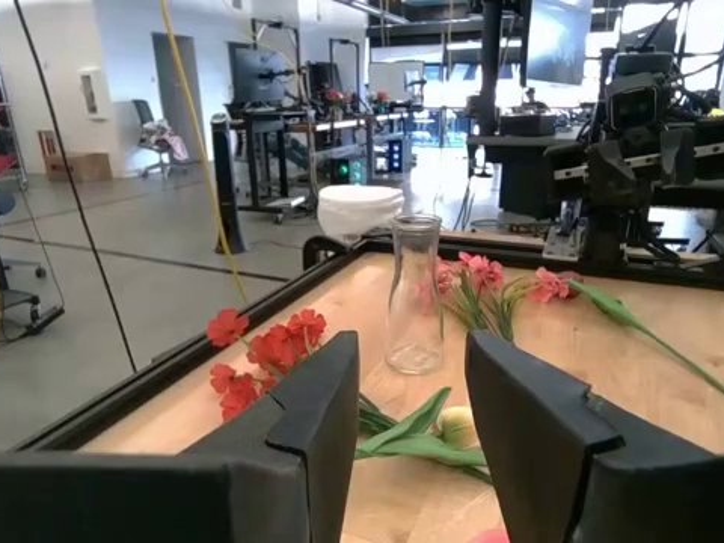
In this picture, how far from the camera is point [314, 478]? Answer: approx. 2.5in
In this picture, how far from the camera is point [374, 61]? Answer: approx. 200.1in
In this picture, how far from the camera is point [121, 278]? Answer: approx. 130.7in
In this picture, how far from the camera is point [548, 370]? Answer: approx. 3.3in
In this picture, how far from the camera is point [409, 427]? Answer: approx. 13.3in
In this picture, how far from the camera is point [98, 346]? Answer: approx. 97.9in
